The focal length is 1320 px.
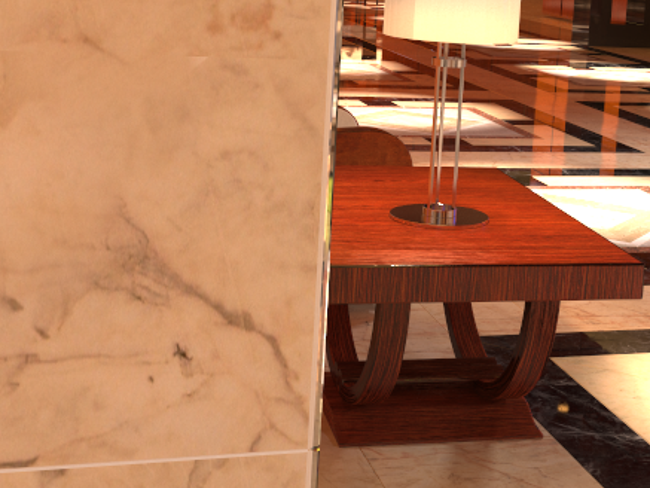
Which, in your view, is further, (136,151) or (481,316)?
(481,316)

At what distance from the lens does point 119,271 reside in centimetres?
160

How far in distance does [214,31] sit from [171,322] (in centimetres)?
35

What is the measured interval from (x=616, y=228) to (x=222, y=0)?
14.5 ft

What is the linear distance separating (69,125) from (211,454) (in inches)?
17.4

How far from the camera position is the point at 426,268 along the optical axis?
113 inches

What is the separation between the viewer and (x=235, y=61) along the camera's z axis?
5.15 ft

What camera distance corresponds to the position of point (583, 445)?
3331 mm

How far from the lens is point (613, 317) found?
14.5 ft

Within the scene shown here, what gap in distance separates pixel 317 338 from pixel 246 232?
0.17 meters

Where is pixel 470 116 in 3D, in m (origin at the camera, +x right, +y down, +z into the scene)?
(0.99, -0.86, 8.93)

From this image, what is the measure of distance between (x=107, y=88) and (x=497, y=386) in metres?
2.00

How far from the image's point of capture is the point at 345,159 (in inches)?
166

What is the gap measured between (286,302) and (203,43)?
0.34m

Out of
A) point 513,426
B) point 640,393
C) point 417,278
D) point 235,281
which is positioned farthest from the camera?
point 640,393

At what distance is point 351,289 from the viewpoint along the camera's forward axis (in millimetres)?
2846

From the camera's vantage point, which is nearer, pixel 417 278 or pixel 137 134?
pixel 137 134

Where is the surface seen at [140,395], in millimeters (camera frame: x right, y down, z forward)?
(-217, 177, 1643)

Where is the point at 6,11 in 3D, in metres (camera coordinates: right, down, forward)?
(-0.36, -0.26, 1.50)

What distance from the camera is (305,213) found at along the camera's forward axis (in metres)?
1.63

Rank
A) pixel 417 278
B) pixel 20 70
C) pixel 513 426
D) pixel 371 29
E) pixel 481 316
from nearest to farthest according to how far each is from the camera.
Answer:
pixel 20 70 → pixel 417 278 → pixel 513 426 → pixel 481 316 → pixel 371 29

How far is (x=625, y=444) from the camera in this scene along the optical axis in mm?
3346

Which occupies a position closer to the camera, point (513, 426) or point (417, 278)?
point (417, 278)
